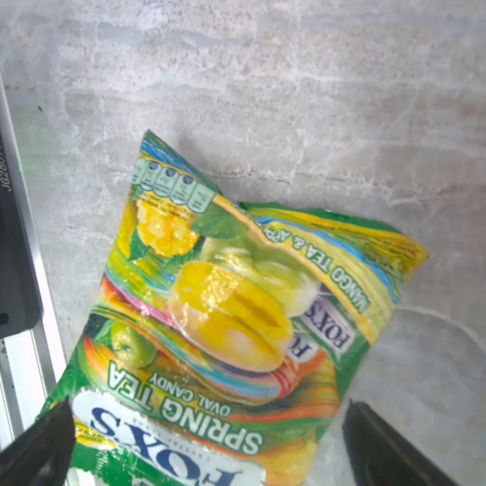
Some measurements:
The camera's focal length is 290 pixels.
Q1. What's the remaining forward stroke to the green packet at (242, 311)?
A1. around 0.025 meters

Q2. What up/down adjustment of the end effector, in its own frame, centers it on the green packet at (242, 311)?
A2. 0.022 meters up

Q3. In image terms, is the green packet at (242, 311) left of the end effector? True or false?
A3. false

